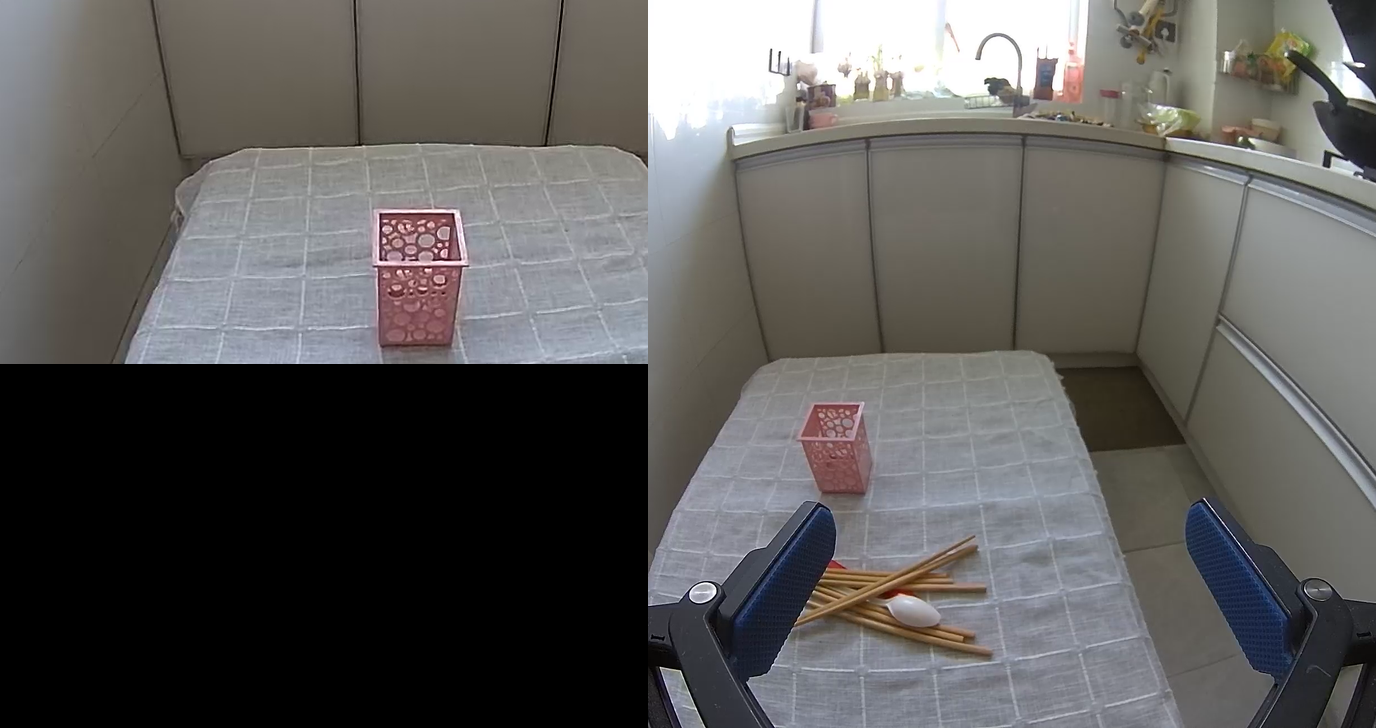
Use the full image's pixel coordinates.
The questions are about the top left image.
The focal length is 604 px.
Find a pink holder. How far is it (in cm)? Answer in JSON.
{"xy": [421, 276], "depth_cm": 47.2}
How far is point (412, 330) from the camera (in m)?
0.509
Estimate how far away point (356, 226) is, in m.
0.654
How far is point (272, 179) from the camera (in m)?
0.737
